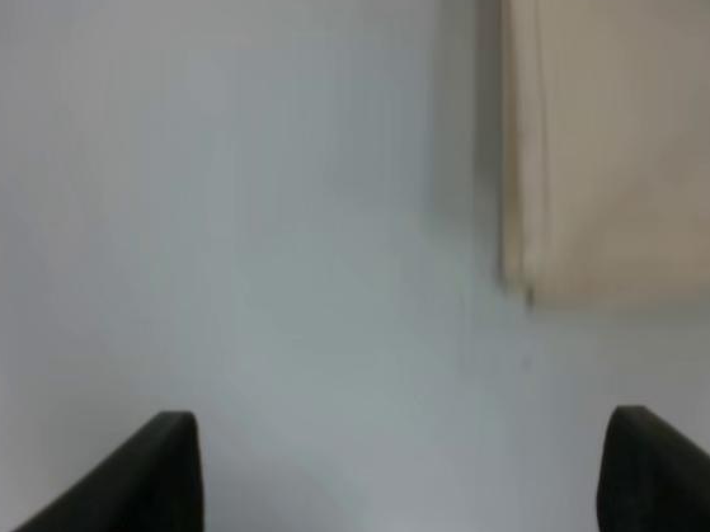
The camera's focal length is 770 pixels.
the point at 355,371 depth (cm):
32.3
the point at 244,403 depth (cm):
32.4
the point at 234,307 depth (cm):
32.1
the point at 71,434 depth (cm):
32.6
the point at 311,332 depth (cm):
32.2
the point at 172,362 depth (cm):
32.3
